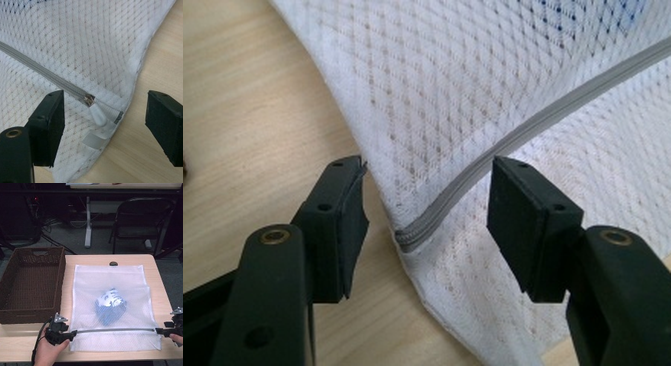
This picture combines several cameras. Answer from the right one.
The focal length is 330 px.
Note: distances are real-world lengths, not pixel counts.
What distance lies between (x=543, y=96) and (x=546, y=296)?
0.104m

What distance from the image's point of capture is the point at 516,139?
14.9cm

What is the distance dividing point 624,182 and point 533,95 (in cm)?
6.2

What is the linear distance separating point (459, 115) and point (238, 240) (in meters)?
0.097

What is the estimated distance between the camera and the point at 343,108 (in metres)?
0.117

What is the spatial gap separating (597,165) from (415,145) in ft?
0.303

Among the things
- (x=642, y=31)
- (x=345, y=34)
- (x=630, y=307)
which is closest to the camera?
(x=630, y=307)

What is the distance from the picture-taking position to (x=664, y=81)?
0.623ft

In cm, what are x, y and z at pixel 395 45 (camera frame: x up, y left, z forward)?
(5.1, 1.2, 12.0)

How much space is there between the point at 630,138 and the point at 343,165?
0.148 meters

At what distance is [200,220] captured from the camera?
11.6 cm

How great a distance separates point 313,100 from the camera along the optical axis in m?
0.143

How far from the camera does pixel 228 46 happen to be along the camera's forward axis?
0.141 m

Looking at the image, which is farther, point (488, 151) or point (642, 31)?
point (642, 31)

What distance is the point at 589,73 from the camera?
0.569 ft

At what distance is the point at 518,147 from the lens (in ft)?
0.490

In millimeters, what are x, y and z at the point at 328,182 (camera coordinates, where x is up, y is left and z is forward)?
(0, 27, 87)

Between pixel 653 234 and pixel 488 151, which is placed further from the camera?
pixel 653 234

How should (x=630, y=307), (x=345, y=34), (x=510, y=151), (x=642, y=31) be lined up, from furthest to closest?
(x=642, y=31) → (x=510, y=151) → (x=345, y=34) → (x=630, y=307)

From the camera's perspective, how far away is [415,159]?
0.398ft

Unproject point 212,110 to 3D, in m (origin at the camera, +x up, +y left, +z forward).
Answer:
(0.030, 0.089, 0.130)

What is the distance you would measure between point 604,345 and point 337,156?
4.34 inches

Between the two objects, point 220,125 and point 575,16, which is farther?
point 575,16
